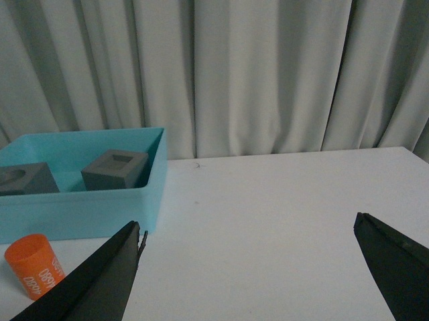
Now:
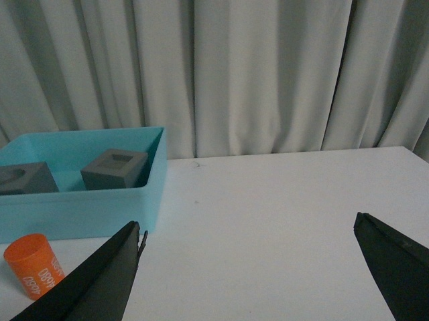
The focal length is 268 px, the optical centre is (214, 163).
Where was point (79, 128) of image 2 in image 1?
[79, 129]
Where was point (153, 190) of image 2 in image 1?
[154, 190]
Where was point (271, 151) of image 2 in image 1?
[271, 151]
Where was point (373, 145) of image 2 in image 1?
[373, 145]
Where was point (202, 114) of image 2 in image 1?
[202, 115]
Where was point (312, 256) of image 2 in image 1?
[311, 256]
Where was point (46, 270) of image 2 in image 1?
[47, 270]
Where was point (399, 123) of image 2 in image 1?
[399, 123]
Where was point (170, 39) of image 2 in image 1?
[170, 40]
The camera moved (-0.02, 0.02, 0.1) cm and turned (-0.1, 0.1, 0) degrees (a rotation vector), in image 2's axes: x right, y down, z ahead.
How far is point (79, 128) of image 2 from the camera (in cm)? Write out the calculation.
In image 1: (79, 129)
Lens distortion: small
Corrected for the turn = (79, 129) rotated by (0.1, -0.1, 0) degrees = (78, 128)
Shift in x = 78 - 79 = -1 px, too small to triangulate
Depth ≈ 61.1 cm
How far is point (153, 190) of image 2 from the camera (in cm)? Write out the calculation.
In image 1: (154, 190)
Lens distortion: small
Corrected for the turn = (154, 190) rotated by (0.1, -0.1, 0) degrees = (154, 190)
Shift in x = 154 - 153 = 1 px, too small to triangulate
Depth ≈ 45.7 cm
